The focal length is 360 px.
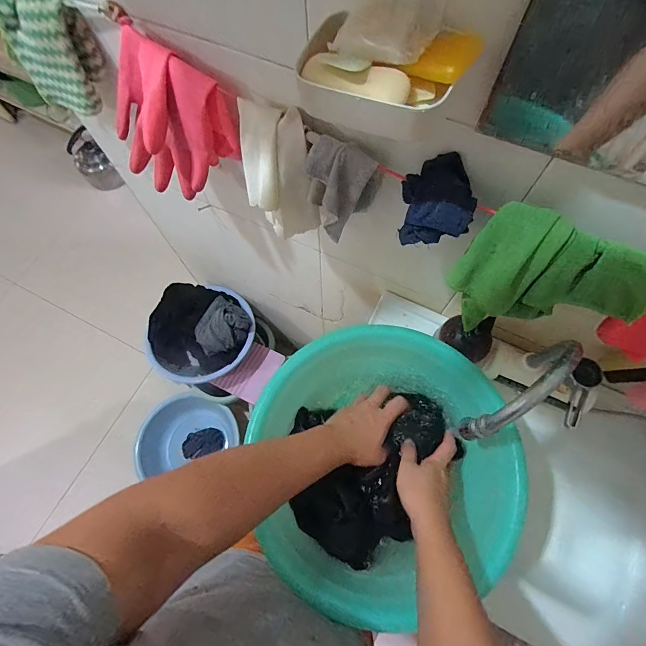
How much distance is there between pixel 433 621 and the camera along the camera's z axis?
1.122 ft

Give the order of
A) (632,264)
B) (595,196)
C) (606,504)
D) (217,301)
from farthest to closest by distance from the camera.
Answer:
1. (217,301)
2. (606,504)
3. (595,196)
4. (632,264)

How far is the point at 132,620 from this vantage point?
0.824ft

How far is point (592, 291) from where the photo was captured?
14.25 inches

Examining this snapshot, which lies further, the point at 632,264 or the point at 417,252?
the point at 417,252

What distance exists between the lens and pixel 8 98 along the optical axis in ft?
5.422

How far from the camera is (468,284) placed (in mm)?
421

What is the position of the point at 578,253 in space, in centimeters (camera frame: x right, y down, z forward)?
(23.9, -6.6, 33.5)

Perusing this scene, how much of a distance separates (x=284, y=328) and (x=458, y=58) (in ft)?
3.215

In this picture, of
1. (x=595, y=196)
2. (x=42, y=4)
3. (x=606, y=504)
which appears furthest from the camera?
(x=606, y=504)

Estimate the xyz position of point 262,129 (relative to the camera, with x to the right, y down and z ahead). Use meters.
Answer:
(-0.067, -0.213, 0.392)

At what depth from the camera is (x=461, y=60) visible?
241mm

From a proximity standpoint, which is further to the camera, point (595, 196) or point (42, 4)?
point (42, 4)

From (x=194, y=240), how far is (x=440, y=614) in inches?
39.35

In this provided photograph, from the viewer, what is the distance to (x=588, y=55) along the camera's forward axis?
616 mm

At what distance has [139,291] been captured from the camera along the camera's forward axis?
1571 millimetres

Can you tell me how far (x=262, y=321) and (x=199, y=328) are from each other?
0.205m

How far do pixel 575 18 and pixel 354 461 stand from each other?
801mm

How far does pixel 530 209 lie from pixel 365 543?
1.469ft

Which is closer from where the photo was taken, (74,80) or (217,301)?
(74,80)

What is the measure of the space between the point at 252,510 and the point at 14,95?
87.87 inches

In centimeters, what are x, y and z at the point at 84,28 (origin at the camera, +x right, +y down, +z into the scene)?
(-29.9, -36.9, 44.9)

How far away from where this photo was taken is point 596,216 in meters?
0.381
